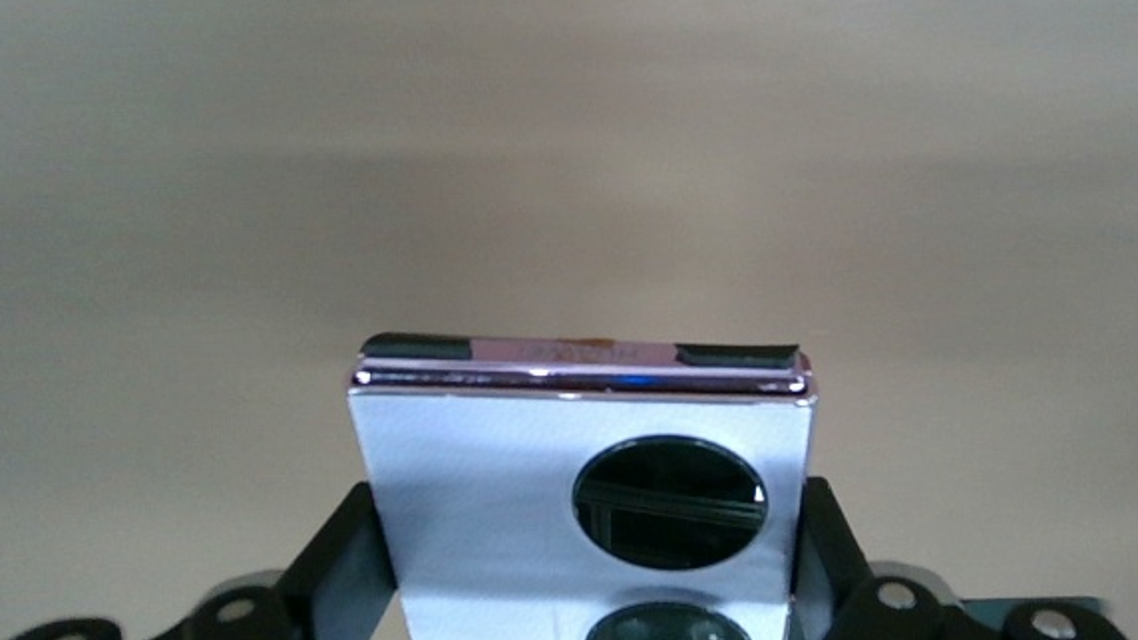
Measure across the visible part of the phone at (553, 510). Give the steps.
Actual span ≈ 7.1 cm
Edge pixels: (379, 505), (799, 518)
Span in the image = √((799 - 379)² + (518 - 505)²) = 420 px
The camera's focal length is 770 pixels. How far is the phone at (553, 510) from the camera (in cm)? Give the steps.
Distance = focal length × actual span / span in the image = 770 × 7.1 / 420 = 13.0 cm
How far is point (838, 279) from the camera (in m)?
0.32
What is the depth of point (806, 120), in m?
0.29
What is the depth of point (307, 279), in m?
0.31
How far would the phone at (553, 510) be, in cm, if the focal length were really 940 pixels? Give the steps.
Distance = focal length × actual span / span in the image = 940 × 7.1 / 420 = 15.9 cm
